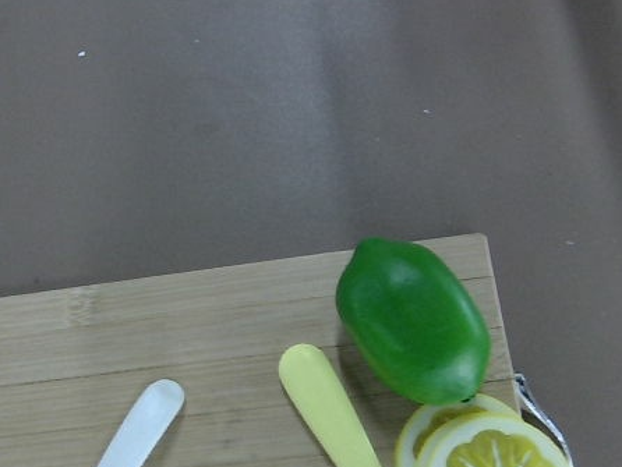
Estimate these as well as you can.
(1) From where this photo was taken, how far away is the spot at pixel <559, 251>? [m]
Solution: 0.304m.
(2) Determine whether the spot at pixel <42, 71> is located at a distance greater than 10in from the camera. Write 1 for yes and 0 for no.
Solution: 1
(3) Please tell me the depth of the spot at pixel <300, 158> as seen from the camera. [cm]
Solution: 32.1cm.
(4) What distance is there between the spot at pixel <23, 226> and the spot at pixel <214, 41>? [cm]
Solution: 13.7cm.
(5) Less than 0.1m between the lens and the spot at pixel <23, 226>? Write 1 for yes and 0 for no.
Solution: 0
